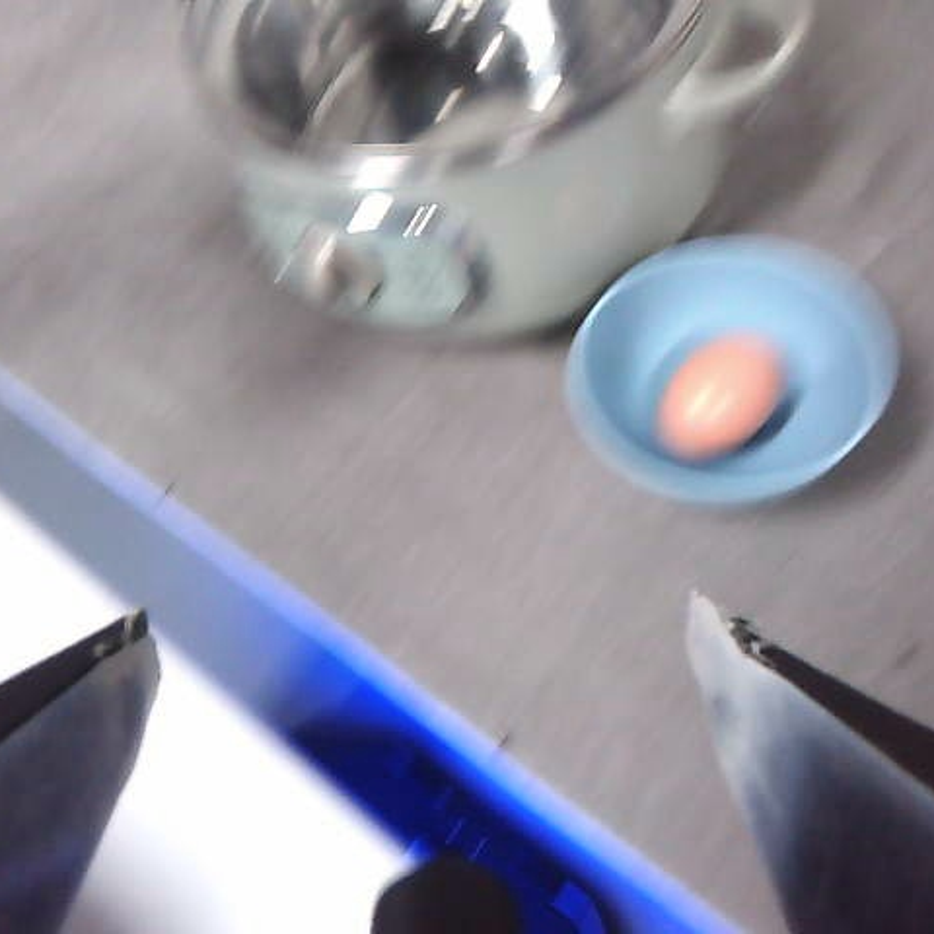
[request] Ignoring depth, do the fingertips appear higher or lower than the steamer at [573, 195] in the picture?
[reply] lower
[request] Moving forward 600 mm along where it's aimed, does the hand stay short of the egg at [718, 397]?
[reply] no
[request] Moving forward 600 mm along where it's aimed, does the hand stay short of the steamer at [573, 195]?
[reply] no
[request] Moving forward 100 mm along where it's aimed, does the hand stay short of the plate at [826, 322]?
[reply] yes
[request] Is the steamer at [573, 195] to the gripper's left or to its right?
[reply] right
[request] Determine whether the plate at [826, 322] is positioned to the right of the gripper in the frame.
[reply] yes
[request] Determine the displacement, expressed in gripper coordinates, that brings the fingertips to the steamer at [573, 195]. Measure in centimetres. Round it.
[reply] 6 right, then 5 up, then 25 forward
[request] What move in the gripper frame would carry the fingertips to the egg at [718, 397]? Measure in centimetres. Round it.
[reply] 12 right, then 3 down, then 23 forward
